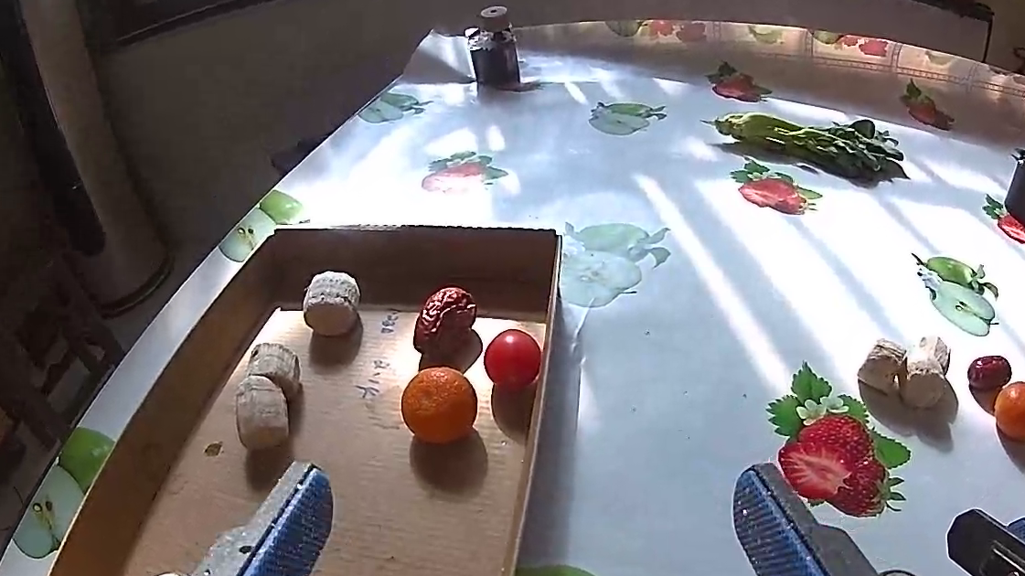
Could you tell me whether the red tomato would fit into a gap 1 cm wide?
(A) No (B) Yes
(A)

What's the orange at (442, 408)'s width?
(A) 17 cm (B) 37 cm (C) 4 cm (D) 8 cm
(C)

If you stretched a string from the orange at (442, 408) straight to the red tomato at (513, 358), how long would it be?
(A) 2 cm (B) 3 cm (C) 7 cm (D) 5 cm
(D)

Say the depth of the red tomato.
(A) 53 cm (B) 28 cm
(B)

